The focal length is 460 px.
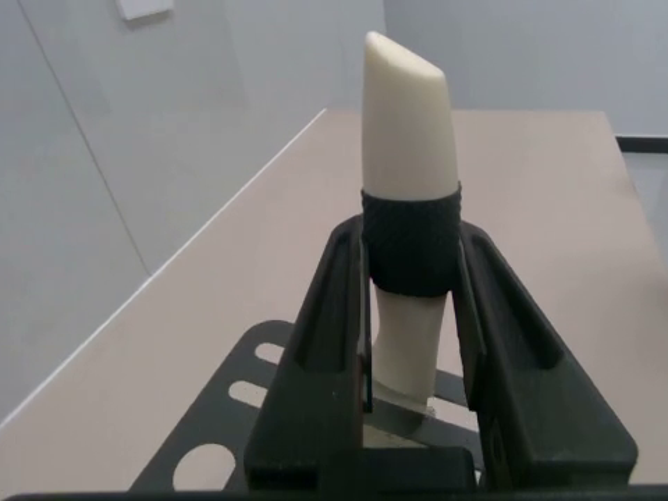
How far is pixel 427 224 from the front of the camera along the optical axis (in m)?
0.10

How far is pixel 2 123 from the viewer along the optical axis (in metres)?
0.40

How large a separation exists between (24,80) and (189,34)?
0.25m

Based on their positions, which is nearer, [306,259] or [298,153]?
[306,259]

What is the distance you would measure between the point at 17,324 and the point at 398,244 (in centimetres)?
45.0

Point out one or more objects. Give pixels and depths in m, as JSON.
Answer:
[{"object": "utensil", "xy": [405, 118], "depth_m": 0.092}]

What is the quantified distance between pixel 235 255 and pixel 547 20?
1.83m

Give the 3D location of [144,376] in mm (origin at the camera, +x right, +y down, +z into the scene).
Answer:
(-189, 126, 469)

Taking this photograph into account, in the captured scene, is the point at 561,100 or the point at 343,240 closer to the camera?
the point at 343,240

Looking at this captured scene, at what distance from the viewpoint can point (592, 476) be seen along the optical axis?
0.187 feet

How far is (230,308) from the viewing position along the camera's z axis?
0.55 m

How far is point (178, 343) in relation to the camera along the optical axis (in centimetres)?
50.6

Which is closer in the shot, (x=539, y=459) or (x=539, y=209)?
(x=539, y=459)

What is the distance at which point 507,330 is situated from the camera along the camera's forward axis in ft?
0.27

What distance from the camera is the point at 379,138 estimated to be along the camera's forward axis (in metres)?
0.10

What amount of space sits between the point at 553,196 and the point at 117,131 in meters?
0.57

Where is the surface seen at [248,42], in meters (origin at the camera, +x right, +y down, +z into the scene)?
(-0.135, -0.333, 0.741)

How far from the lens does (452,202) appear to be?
9.9 cm
